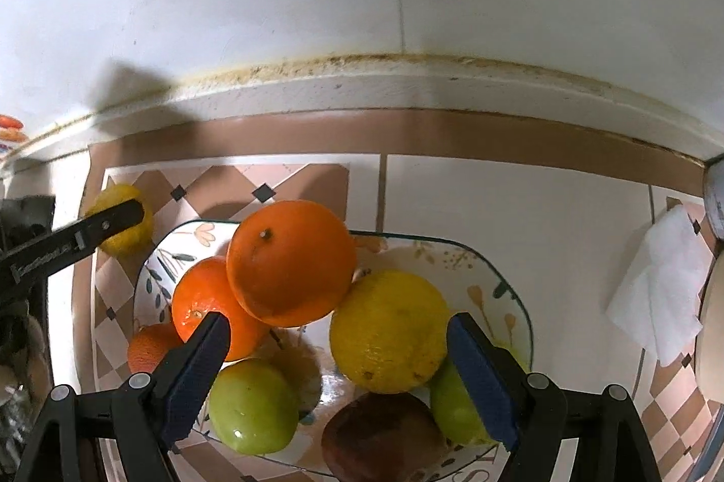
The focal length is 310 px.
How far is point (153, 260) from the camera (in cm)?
20.8
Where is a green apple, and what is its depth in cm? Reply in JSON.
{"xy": [253, 405], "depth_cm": 14.9}
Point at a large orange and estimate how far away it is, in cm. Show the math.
Position in the image: (289, 256)
Edges: (235, 294), (347, 231)
Apparent size = √((347 − 235)² + (294 − 231)²) = 129 px
Physical size ≈ 6.0 cm
Distance = focal length × physical size / apparent size = 310 × 6.0 / 129 = 14.4 cm
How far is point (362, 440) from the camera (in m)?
0.126
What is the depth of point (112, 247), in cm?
21.1
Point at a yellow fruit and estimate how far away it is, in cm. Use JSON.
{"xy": [388, 327], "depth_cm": 12.8}
